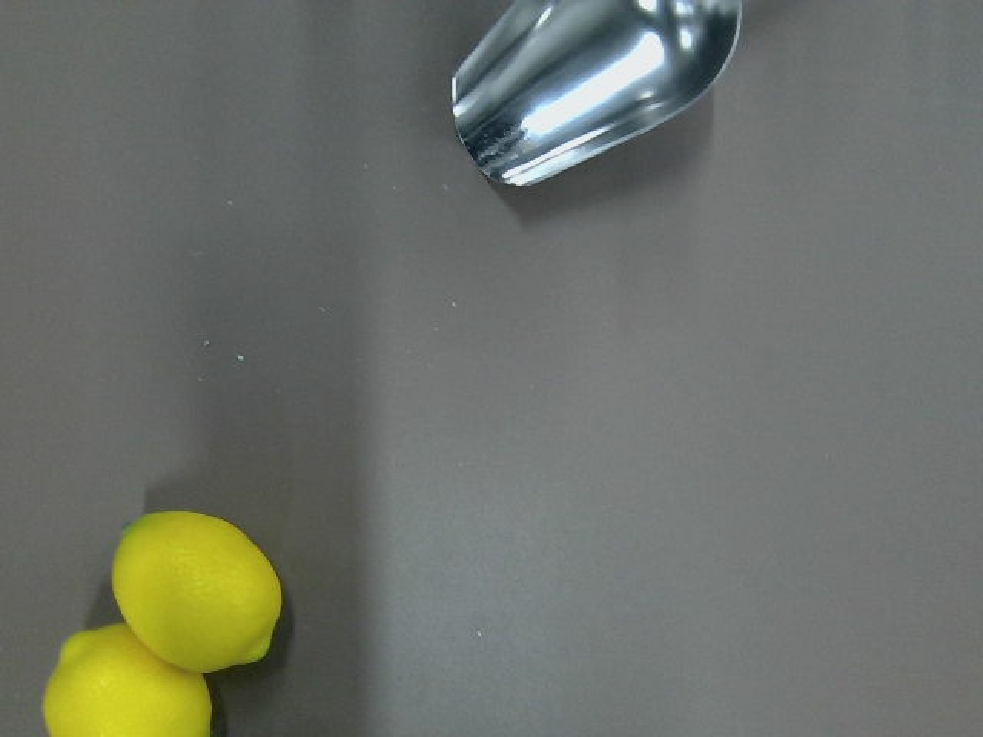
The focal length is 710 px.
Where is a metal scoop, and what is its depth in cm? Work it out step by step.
Pixel: (569, 77)
Edges: (452, 92), (702, 92)
Size in the image = 702 - 452 = 250 px
Actual size ~ 12.4 cm
Depth = focal length * actual size / size in the image = 710 * 12.4 / 250 = 35.2 cm
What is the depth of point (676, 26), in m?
0.344
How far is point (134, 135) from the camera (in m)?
0.375
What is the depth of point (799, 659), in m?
0.390
